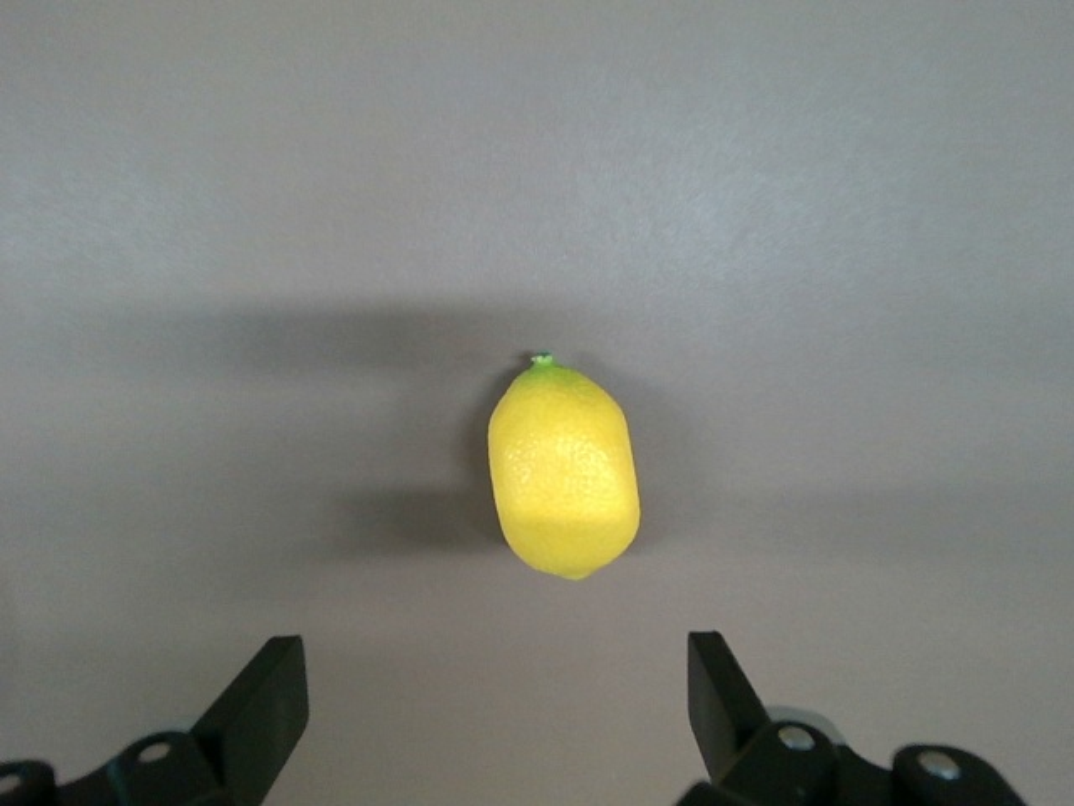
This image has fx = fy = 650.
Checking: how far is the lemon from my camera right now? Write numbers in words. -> twenty-four centimetres
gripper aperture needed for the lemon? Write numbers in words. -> five centimetres
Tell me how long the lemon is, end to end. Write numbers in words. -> nine centimetres
